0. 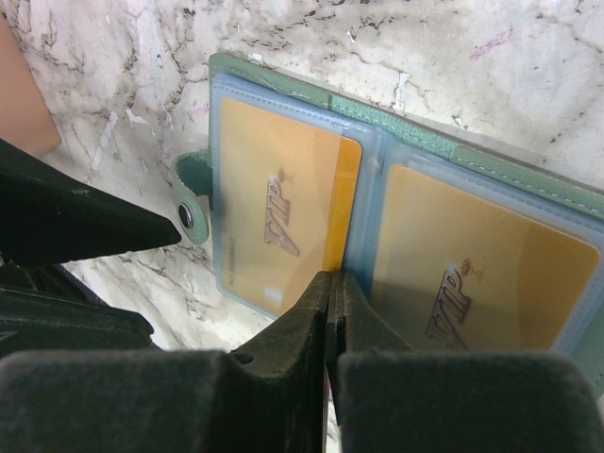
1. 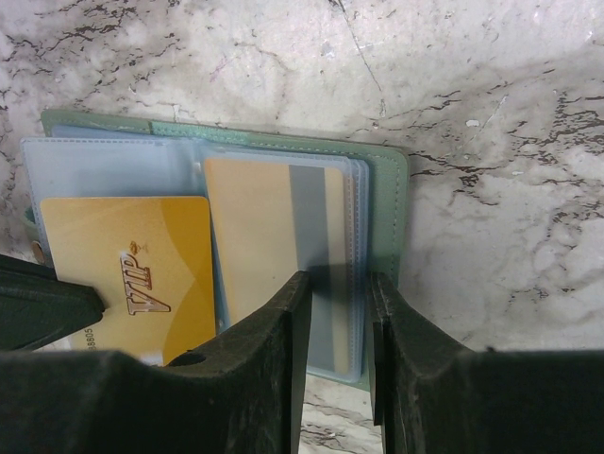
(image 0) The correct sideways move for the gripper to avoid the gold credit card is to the left.
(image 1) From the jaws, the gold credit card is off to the left as seen in the photo.
